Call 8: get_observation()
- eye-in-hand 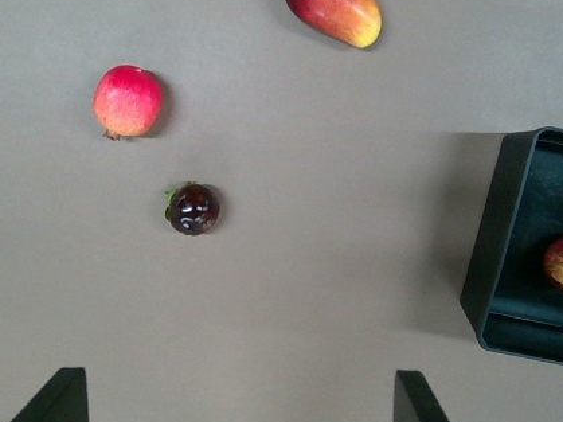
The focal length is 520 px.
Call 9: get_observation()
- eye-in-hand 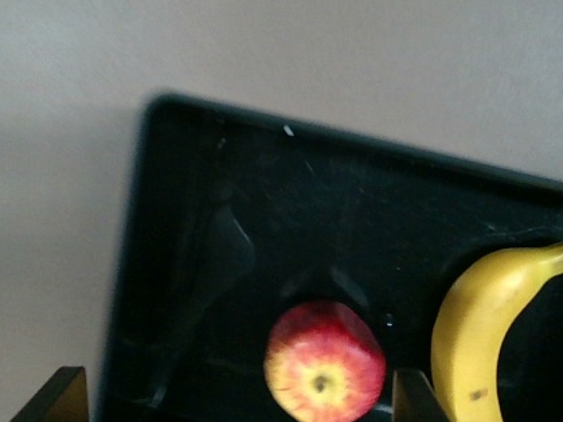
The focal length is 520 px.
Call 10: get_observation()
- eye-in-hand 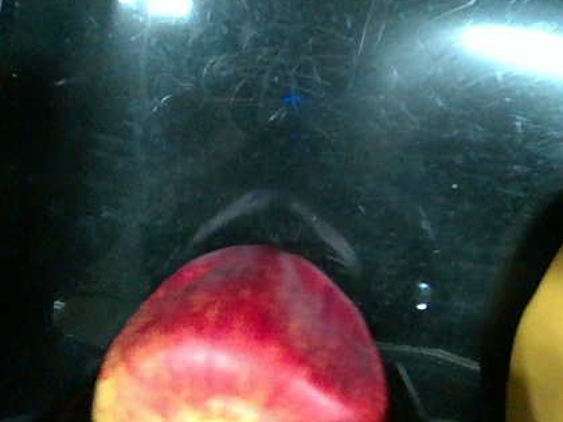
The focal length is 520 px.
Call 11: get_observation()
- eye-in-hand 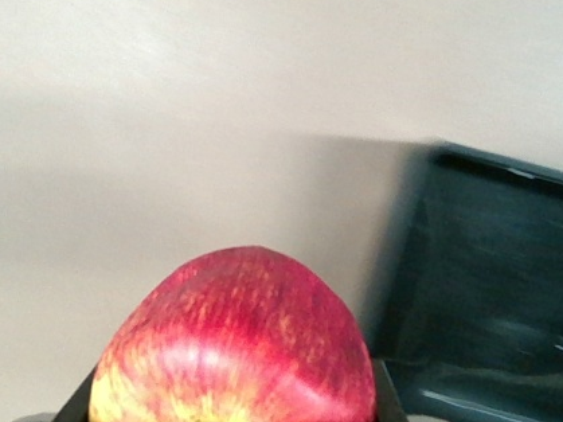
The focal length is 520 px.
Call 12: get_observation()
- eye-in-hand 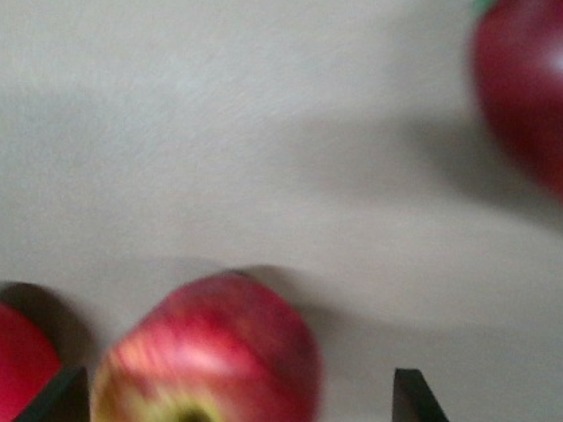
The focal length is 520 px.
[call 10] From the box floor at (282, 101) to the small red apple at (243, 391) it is 0.082 meters.
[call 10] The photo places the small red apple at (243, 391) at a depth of 0.118 meters.
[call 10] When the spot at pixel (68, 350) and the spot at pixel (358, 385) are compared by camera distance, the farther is the spot at pixel (68, 350).
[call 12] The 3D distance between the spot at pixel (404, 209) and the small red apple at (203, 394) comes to 0.092 meters.
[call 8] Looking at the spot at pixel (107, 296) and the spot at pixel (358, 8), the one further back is the spot at pixel (107, 296).
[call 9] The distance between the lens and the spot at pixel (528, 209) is 0.336 meters.
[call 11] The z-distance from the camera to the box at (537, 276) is 0.367 meters.
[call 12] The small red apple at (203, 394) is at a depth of 0.140 meters.
